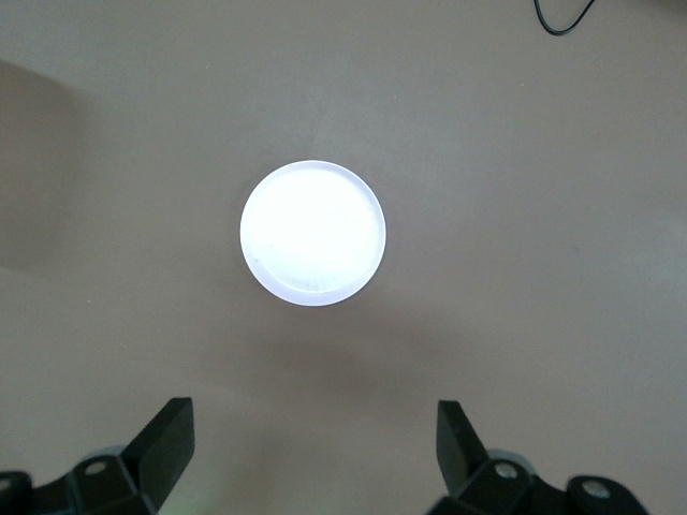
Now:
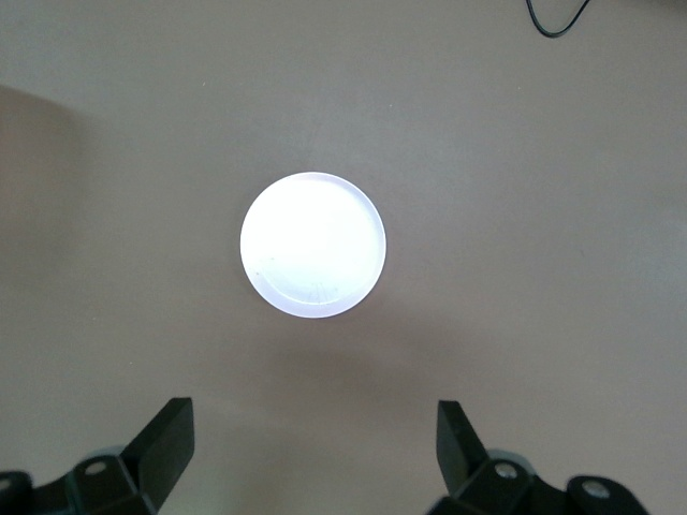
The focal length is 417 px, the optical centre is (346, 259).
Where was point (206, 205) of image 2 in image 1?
[206, 190]
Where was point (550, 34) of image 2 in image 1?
[555, 32]
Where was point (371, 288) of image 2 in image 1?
[370, 277]
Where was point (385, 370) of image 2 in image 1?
[381, 360]
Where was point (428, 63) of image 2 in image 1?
[434, 56]
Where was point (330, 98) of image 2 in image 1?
[334, 86]
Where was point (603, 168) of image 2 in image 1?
[601, 167]
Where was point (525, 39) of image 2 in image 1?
[530, 35]
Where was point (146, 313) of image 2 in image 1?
[142, 298]
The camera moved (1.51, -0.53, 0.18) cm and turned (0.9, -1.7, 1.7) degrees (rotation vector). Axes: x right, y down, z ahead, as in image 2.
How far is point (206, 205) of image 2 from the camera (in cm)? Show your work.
Same point in image 1: (206, 190)
Lens distortion: small
With the camera's turn undone = (206, 190) rotated by (-0.9, 1.7, -1.7) degrees = (218, 201)
Parallax in x = 218 - 206 = 12 px
Pixels from centre = 218 - 346 = -128 px
Depth = (focal length * move right - pixels from centre * move ahead) / parallax = (417 * 1.51 - (-128) * 0.18) / 12 = (629.67 - (-23.04)) / 12 = 652.71 / 12 = 54.4 cm
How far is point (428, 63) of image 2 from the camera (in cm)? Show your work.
Same point in image 1: (434, 56)
Lens distortion: small
With the camera's turn undone = (434, 56) rotated by (-0.9, 1.7, -1.7) degrees = (440, 60)
Parallax in x = 440 - 428 = 12 px
Pixels from centre = 440 - 346 = 94 px
Depth = (focal length * move right - pixels from centre * move ahead) / parallax = (417 * 1.51 - 94 * 0.18) / 12 = (629.67 - 16.92) / 12 = 612.75 / 12 = 51.1 cm
